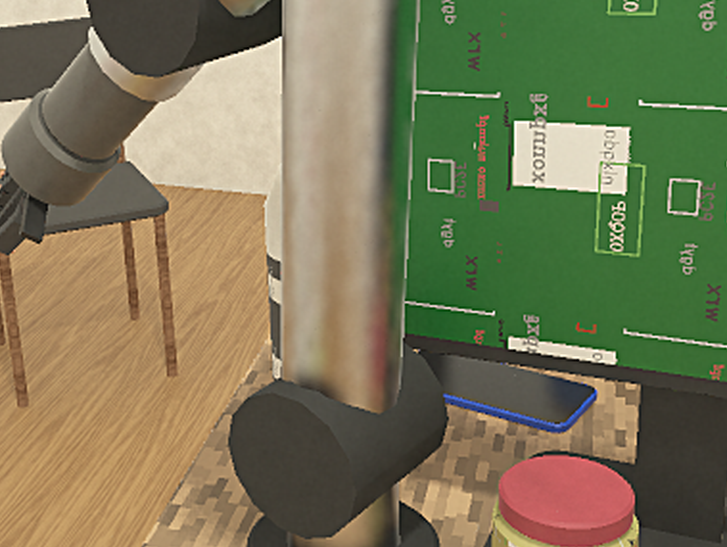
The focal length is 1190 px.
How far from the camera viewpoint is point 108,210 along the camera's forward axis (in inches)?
108.10

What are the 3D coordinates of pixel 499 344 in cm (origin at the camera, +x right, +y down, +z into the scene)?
(8.7, 4.6, 79.2)

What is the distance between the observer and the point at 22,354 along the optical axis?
276.7 centimetres

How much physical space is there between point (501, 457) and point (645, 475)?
0.453ft

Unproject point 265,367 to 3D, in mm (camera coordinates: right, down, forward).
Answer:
(-87, 84, 1054)

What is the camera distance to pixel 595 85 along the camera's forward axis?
70.8 cm

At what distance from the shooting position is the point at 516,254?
0.764 metres

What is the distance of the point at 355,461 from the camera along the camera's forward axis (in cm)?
66.6

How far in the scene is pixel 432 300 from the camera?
31.39 inches

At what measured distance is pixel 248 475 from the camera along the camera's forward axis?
2.340 feet

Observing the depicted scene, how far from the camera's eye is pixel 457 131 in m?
0.747
